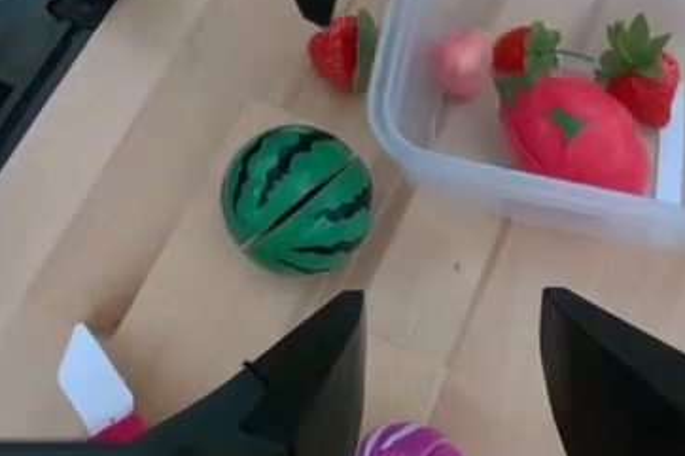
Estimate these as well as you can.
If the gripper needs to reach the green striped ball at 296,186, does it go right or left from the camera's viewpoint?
left

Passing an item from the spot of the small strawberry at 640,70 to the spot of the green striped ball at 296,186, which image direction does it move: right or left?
left

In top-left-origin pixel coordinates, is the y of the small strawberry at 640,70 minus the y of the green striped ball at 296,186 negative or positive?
negative

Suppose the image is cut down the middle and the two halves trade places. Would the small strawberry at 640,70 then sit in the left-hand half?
yes

